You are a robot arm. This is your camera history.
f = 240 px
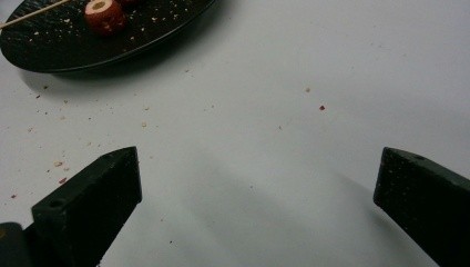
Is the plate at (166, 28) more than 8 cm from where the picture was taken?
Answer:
yes
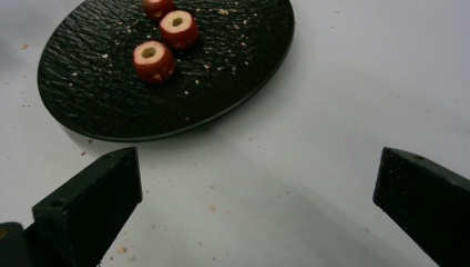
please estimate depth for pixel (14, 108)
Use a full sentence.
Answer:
The range from the camera to pixel (14, 108) is 20.4 cm.
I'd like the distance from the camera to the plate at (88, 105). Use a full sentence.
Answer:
The camera sees the plate at (88, 105) at a depth of 17.2 cm.
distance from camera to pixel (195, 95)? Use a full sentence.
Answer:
The photo places pixel (195, 95) at a depth of 16.7 cm.
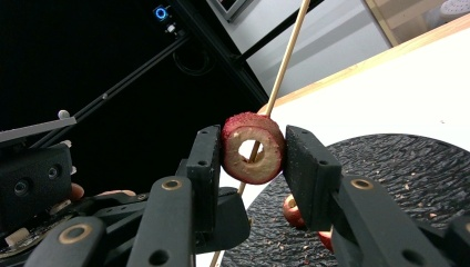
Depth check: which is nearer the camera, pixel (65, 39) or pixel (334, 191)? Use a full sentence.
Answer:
Between pixel (65, 39) and pixel (334, 191), the one more in the foreground is pixel (334, 191).
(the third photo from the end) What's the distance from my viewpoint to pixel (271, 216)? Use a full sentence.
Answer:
Pixel (271, 216) has a depth from the camera of 10.6 cm.
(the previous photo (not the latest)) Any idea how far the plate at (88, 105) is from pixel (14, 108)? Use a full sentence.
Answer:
The distance of the plate at (88, 105) from pixel (14, 108) is about 8.8 cm.
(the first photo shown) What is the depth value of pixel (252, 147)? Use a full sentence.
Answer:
The camera is separated from pixel (252, 147) by 12.7 cm.
